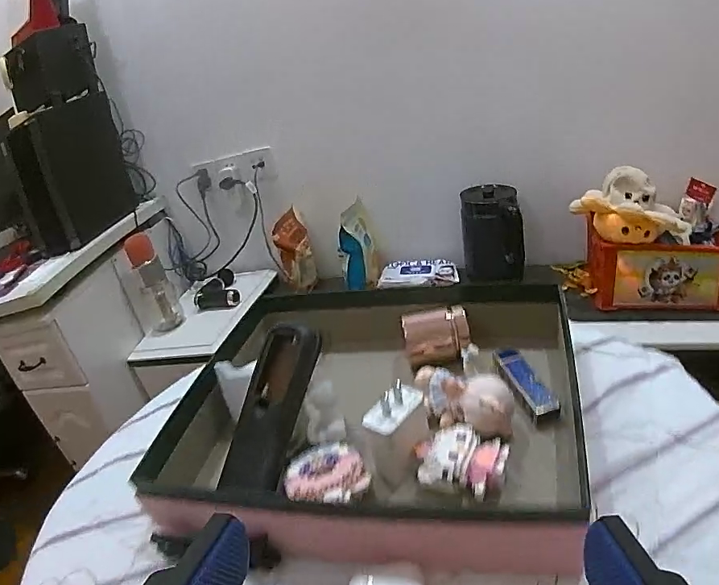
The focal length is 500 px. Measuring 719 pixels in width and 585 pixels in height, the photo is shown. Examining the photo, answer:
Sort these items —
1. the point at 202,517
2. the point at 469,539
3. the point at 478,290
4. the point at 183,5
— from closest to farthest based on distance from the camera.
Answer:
1. the point at 469,539
2. the point at 202,517
3. the point at 478,290
4. the point at 183,5

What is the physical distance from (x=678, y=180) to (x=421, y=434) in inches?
42.45

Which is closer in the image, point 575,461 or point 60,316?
point 575,461

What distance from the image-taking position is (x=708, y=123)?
0.925 m

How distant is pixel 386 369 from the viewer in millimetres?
416

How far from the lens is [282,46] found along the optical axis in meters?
1.101

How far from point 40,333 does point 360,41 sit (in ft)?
3.168

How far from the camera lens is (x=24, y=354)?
99.9 cm

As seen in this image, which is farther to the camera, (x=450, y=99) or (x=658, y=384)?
(x=450, y=99)

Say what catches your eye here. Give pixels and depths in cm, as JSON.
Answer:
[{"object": "plain pale wall", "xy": [504, 42], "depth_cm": 98.8}, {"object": "low dark-topped cabinet", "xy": [665, 315], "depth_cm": 91.1}]

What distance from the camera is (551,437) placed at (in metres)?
0.307

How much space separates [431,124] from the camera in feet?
3.664

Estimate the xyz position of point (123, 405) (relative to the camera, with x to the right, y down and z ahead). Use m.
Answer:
(-0.596, 0.255, 1.122)

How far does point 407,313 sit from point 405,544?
0.751 feet

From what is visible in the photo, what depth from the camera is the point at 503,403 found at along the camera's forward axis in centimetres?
29.6

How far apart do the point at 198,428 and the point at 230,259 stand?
1.083 metres

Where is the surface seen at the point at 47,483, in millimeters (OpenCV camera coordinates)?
(-1144, 610, 1433)

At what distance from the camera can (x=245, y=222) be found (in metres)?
1.328
